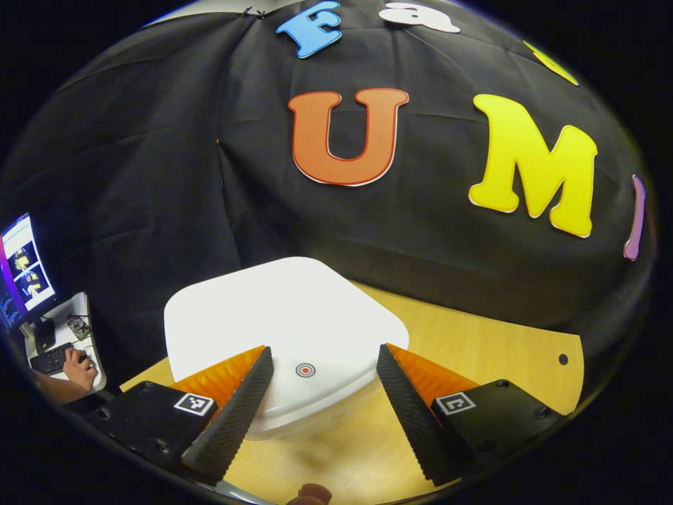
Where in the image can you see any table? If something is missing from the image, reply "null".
(486, 344)
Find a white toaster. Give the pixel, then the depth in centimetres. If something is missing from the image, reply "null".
null
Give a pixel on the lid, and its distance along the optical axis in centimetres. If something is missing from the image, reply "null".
(282, 315), 19 centimetres
